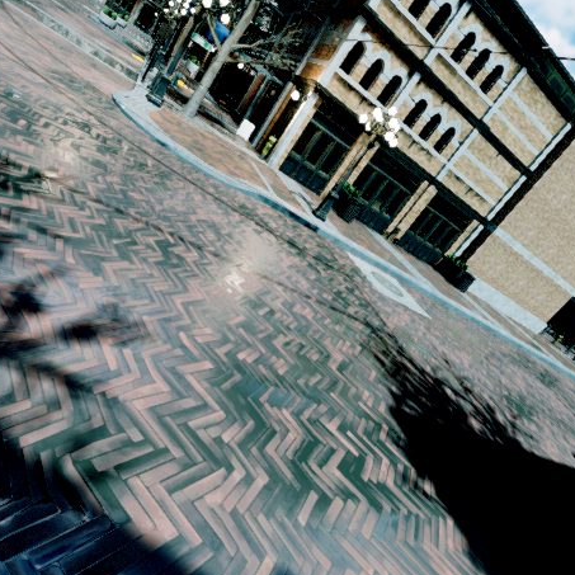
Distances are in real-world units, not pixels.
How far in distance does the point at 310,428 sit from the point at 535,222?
2213 centimetres

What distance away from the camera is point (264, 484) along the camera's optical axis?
277 centimetres

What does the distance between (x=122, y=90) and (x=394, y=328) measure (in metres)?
9.64

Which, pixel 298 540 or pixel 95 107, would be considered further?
pixel 95 107

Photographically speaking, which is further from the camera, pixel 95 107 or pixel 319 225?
pixel 319 225

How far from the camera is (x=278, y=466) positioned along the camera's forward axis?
2.98 m

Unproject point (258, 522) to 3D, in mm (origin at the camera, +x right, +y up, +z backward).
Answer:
(-177, -1417, -2499)

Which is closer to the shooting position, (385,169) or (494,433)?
(494,433)

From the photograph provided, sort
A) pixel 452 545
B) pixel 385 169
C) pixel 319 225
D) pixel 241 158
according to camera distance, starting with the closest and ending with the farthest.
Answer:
pixel 452 545
pixel 319 225
pixel 241 158
pixel 385 169

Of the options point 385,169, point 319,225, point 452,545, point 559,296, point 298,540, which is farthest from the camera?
point 559,296

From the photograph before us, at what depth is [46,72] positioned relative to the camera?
7.99 metres

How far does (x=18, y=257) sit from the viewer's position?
3145 mm

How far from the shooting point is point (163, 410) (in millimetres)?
2759

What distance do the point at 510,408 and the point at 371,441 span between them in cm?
550

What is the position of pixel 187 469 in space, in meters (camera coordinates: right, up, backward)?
(-0.61, -1.10, -2.50)

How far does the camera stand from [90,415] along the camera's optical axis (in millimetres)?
2405

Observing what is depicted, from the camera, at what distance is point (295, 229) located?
9.75 metres

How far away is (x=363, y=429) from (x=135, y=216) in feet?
11.9

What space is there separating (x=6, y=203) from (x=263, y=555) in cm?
354

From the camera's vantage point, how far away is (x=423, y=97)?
1584 cm

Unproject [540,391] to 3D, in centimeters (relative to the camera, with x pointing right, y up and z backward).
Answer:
(700, -287, -1135)

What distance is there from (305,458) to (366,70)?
15088 mm

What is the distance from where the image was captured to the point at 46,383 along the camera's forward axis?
2.40 metres
